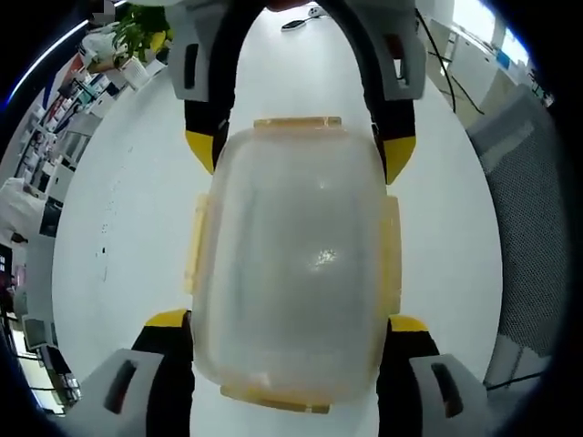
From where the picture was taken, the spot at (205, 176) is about 8 in away.
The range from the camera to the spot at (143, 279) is 7 in.
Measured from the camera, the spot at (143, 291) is 7 in away.
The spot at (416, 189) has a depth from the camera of 6 in.
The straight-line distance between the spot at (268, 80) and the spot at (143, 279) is 14 in.
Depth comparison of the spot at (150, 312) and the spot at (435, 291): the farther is the spot at (150, 312).
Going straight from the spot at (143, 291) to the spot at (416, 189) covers 13 in.
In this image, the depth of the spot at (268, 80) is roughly 10 in.
